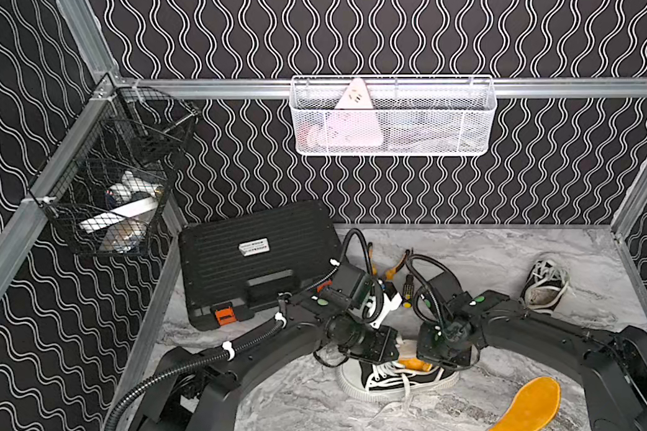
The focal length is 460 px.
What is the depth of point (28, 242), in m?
0.686
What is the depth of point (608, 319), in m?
1.052
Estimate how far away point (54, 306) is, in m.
0.797
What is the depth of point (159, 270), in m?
1.196
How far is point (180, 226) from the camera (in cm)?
124.0
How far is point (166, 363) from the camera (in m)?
0.486
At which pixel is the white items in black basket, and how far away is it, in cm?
(122, 229), 83.9 cm
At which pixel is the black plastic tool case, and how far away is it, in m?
(231, 267), 1.057 m
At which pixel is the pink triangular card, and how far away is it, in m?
(343, 129), 0.896 m
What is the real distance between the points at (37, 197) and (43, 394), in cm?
32.0
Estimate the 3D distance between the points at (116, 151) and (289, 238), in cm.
41.1
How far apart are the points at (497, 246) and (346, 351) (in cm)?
59.4
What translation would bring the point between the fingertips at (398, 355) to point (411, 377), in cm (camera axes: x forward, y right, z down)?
0.4, 2.4, 4.2
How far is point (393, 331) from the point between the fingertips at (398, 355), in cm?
10.7
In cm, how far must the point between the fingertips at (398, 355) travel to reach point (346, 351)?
14.2
